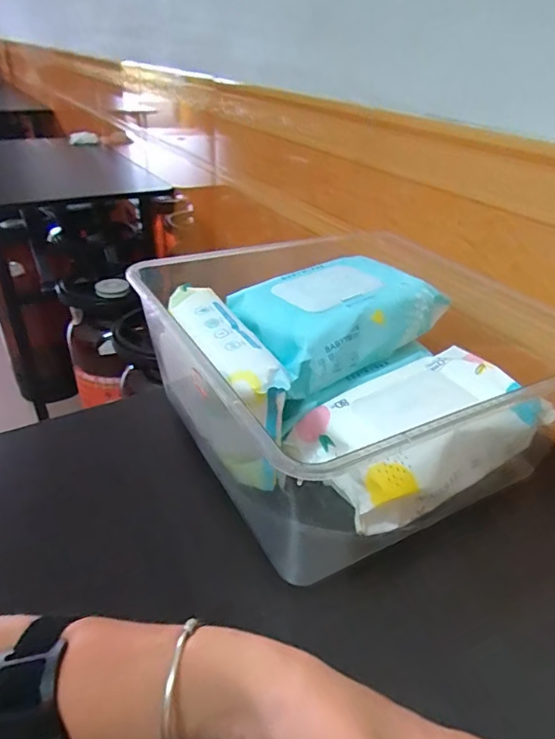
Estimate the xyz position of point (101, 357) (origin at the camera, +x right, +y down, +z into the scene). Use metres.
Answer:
(-0.391, -0.026, 1.115)

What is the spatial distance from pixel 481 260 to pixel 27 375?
1550 mm

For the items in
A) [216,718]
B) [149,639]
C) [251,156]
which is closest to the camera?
[216,718]

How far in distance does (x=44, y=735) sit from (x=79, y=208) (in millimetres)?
1431

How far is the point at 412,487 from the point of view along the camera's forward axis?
36.2 cm

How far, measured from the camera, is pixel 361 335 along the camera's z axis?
445mm

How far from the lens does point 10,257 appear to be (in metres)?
1.364

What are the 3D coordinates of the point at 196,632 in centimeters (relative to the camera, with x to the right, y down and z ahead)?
(-3.8, 12.4, 23.7)

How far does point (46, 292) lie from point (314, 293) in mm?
936

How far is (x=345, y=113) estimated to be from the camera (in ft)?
2.293

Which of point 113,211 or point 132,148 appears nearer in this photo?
point 113,211

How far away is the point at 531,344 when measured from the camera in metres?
0.543

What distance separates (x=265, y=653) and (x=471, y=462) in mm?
248

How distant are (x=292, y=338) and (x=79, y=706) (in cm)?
28.0

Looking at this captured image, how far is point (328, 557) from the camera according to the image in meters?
0.354

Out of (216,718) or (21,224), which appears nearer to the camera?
(216,718)

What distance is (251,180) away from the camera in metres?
1.070

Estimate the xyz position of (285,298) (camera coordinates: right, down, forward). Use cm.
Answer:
(0.7, -6.5, 45.6)

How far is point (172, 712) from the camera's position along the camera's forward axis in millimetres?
223

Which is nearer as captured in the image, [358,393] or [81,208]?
[358,393]

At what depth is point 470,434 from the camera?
0.392m

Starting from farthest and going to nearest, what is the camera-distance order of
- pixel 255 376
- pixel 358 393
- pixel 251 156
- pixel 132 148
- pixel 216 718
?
pixel 132 148
pixel 251 156
pixel 358 393
pixel 255 376
pixel 216 718

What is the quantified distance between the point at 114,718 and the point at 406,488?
22.5 cm
